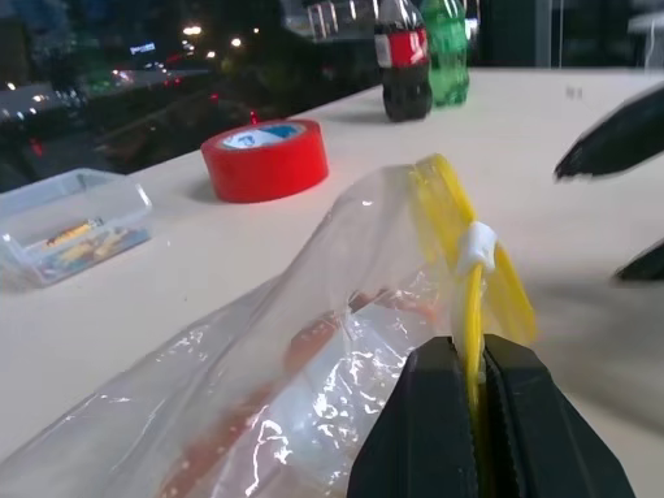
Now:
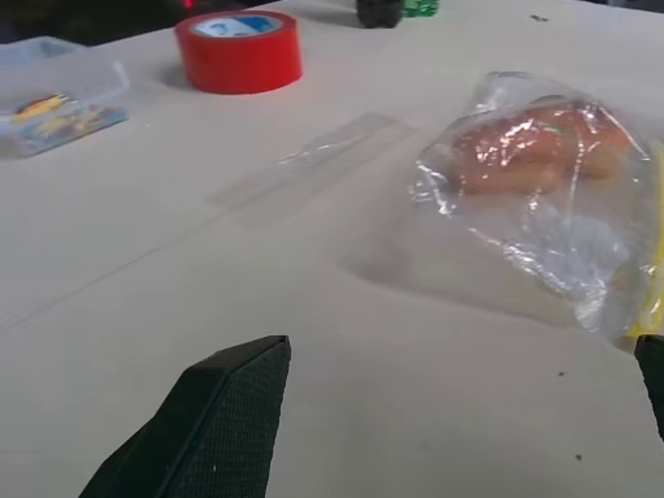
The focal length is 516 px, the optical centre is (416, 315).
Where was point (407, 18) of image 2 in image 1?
[435, 110]
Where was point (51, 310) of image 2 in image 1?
[18, 473]
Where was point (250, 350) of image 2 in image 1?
on the gripper
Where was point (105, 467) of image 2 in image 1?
on the gripper
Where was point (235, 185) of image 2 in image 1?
[249, 300]
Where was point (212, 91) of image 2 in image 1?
[237, 202]
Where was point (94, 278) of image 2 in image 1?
[76, 427]
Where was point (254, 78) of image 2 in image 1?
[278, 184]
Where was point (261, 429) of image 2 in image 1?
on the gripper
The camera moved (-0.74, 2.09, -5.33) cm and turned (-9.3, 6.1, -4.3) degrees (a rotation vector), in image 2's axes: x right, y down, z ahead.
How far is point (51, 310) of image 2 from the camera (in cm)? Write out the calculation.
In image 1: (18, 473)
Lens distortion: too large to triangulate
Depth by eye ≈ 24.5 cm
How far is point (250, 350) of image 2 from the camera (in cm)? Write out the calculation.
In image 1: it moves with the camera, so can't triangulate
Depth by eye ≈ 8.8 cm
